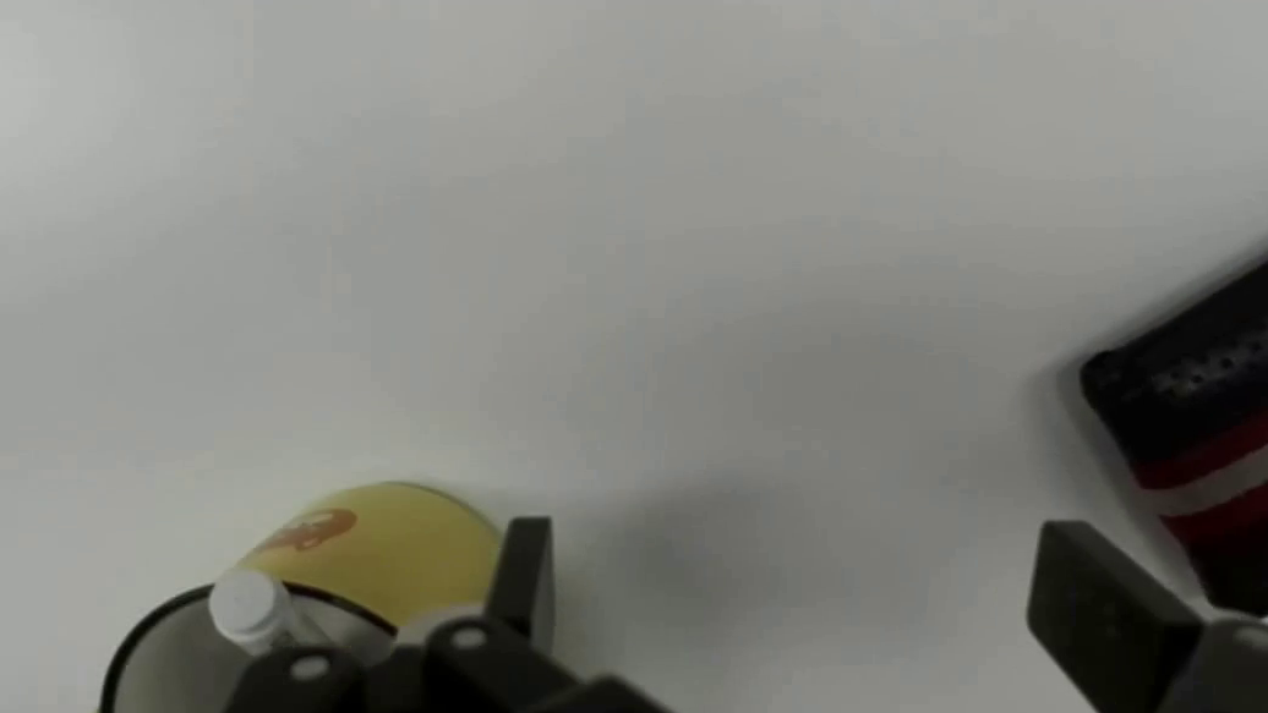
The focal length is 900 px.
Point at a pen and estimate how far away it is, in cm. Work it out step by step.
Pixel: (249, 607)
Endpoints: (233, 643), (290, 595)
Span in the image = √((290 - 233)² + (643 - 595)²) = 75 px
True span ≈ 1.6 cm
Depth = focal length · true span / span in the image = 900 · 1.6 / 75 = 19.2 cm
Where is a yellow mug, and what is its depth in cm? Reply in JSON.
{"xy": [399, 544], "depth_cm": 24.7}
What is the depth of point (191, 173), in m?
0.27
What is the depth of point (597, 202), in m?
0.26
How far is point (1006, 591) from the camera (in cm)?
28.6
